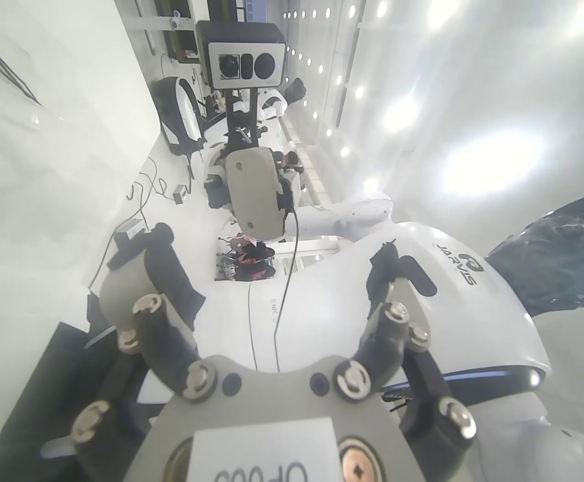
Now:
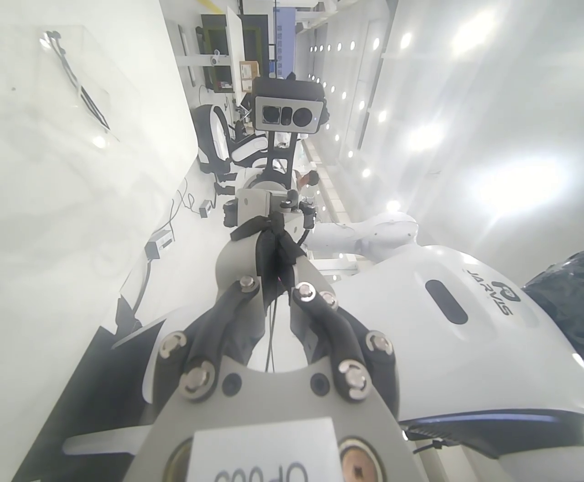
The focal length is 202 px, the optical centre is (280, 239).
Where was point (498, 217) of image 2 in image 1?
[465, 192]
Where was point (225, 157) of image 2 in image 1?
[197, 137]
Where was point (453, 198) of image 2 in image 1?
[426, 175]
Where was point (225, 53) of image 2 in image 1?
[187, 15]
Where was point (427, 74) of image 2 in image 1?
[403, 46]
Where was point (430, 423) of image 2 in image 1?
[404, 388]
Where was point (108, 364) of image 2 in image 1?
[81, 364]
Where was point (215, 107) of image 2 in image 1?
[181, 80]
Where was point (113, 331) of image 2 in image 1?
[84, 329]
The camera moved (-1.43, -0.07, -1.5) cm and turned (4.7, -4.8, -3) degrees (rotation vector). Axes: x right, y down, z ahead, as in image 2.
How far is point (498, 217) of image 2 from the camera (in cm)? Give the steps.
Match in image 1: (465, 192)
Lens distortion: small
Corrected for the turn = (465, 192) rotated by (-4.7, 4.8, 3) degrees = (498, 217)
Shift in x = 498 − 498 = 0 px, too small to triangulate
Depth ≈ 335.0 cm
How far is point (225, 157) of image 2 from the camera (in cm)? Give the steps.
Match in image 1: (197, 137)
Lens distortion: small
Corrected for the turn = (197, 137) rotated by (-4.7, 4.8, 3) degrees = (223, 156)
Shift in x = 223 − 225 = -2 px, too small to triangulate
Depth ≈ 220.9 cm
